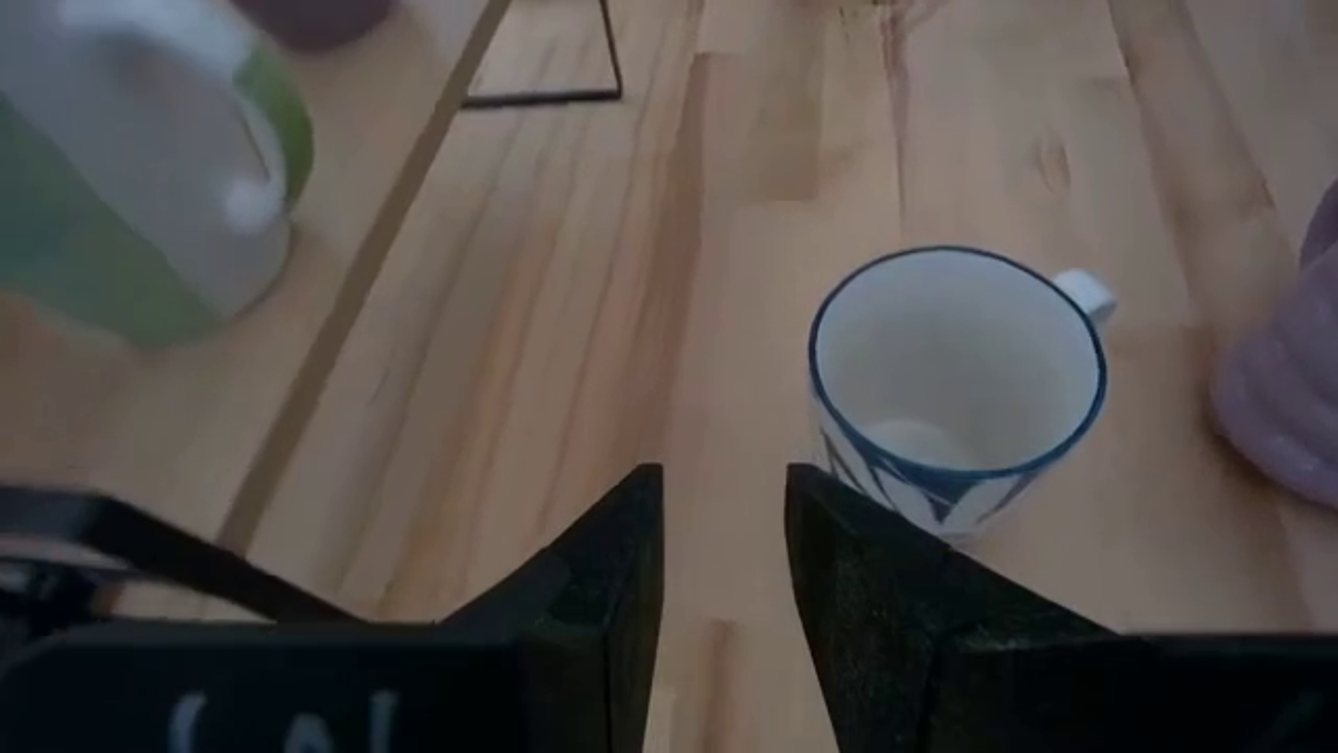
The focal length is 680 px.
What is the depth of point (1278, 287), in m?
0.32
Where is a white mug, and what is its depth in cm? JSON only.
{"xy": [954, 341], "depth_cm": 24.6}
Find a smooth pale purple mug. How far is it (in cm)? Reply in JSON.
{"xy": [1276, 385], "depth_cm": 24.8}
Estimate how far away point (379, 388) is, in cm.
36.5
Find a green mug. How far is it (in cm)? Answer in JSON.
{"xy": [155, 124], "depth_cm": 15.6}
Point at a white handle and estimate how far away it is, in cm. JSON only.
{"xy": [205, 42], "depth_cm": 14.0}
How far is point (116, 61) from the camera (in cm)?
14.4
